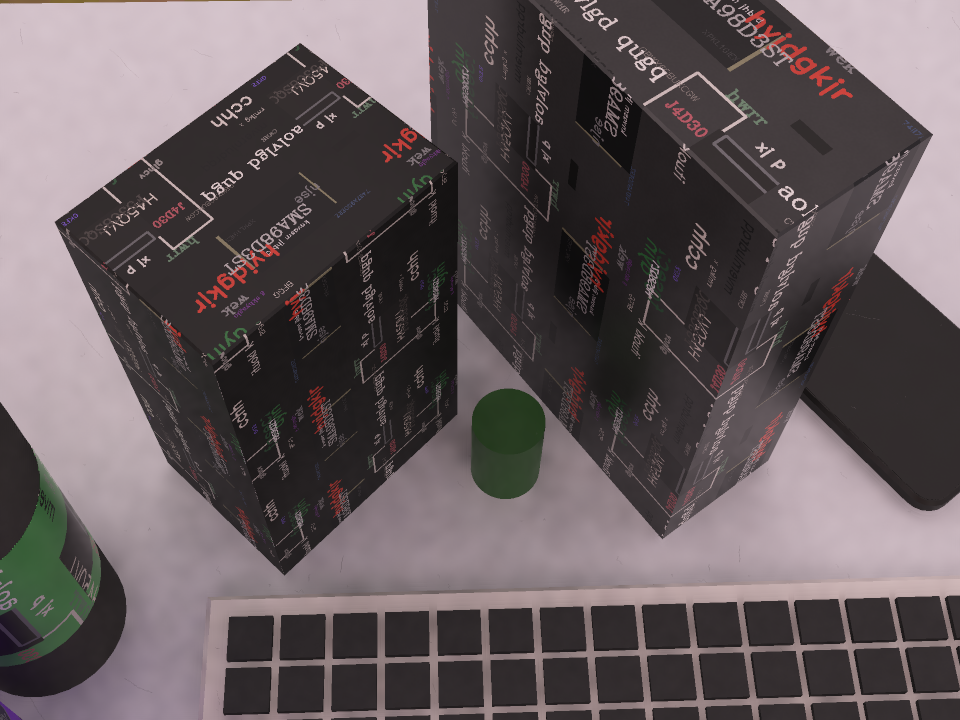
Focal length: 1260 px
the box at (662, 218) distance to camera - 361 mm
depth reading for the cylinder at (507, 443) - 471 mm
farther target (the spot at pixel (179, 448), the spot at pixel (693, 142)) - The spot at pixel (179, 448)
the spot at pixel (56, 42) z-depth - 621 mm
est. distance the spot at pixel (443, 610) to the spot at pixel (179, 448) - 115 mm
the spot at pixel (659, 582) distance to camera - 489 mm
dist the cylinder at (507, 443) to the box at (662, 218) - 138 mm
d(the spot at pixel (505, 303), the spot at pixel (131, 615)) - 187 mm
